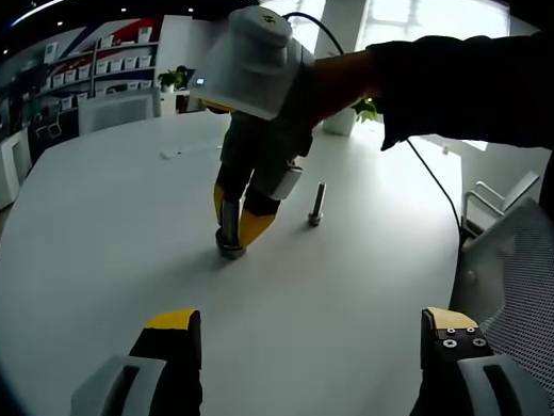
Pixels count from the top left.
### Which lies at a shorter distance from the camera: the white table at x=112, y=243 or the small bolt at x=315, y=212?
white table

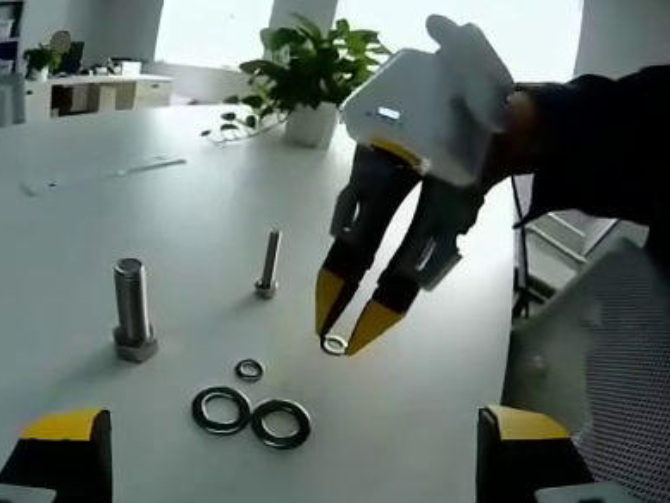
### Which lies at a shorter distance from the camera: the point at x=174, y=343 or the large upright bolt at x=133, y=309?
large upright bolt at x=133, y=309

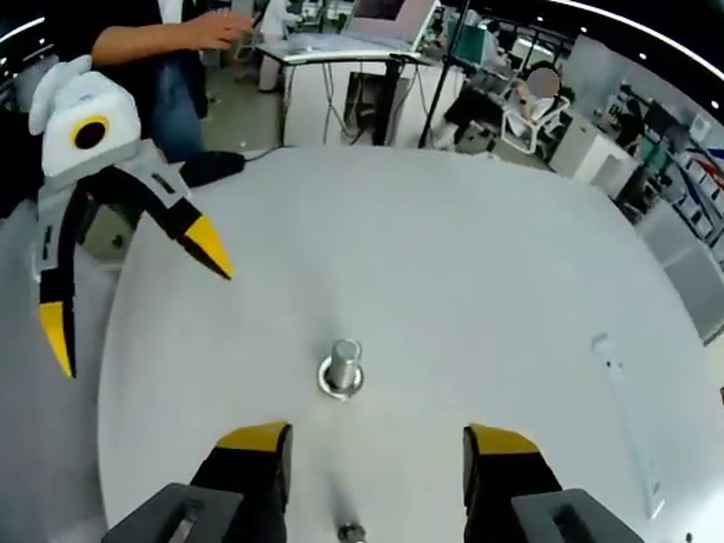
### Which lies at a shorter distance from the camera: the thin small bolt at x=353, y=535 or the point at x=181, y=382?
thin small bolt at x=353, y=535

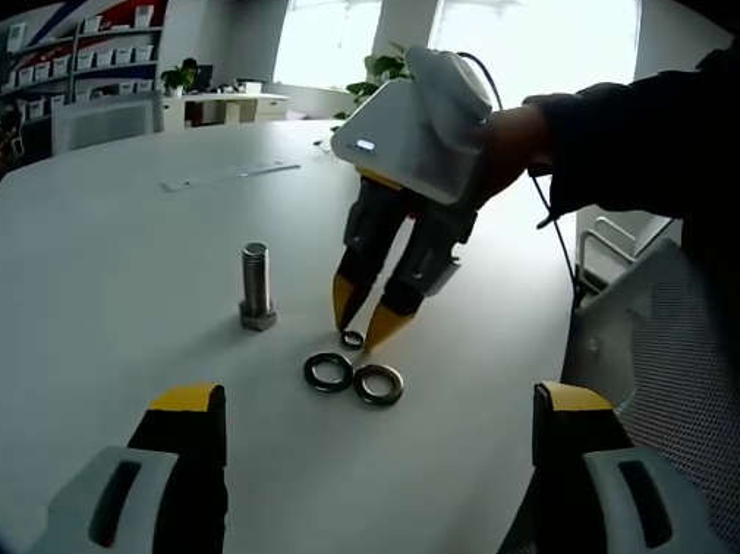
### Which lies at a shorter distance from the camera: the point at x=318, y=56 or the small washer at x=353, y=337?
small washer at x=353, y=337

